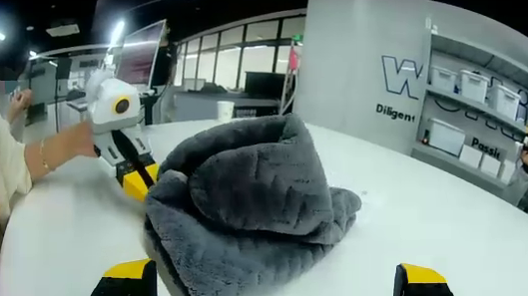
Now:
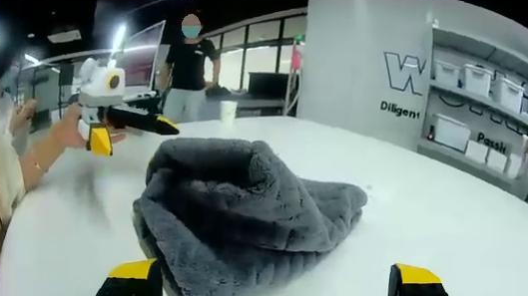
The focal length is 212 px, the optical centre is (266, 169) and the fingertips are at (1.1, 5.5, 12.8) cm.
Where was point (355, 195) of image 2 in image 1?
[350, 201]
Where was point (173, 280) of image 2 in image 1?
[179, 280]
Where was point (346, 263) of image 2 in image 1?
[344, 266]
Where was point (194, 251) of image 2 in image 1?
[200, 253]
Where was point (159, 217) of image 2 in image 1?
[164, 218]
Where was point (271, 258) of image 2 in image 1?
[273, 259]
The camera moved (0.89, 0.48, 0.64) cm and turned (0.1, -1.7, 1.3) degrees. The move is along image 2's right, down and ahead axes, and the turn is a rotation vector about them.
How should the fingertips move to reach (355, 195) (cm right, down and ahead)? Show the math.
In image 1: (350, 201)
Lens distortion: small
Without the rotation = (350, 201) rotated by (-0.1, 1.7, -1.3) degrees = (358, 200)
Disparity in y = 200 − 195 = 5 px, too small to triangulate
Estimated depth ≈ 25.4 cm
Right of the camera ≈ 11.5 cm
Down from the camera ≈ 3.4 cm
Offset = (right, down, depth) − fingertips = (11.5, 3.4, 25.4) − (1.1, 5.5, 12.8) = (10.4, -2.1, 12.6) cm
Is that point where the fingertips would close? no
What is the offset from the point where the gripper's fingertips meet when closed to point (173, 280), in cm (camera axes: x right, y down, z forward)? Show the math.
In image 1: (179, 280)
Lens distortion: too large to triangulate
Estimated depth ≈ 15.0 cm
Right of the camera ≈ -8.0 cm
Down from the camera ≈ 9.5 cm
Offset = (right, down, depth) − fingertips = (-8.0, 9.5, 15.0) − (1.1, 5.5, 12.8) = (-9.1, 4.0, 2.2) cm
Is that point where the fingertips would close? no
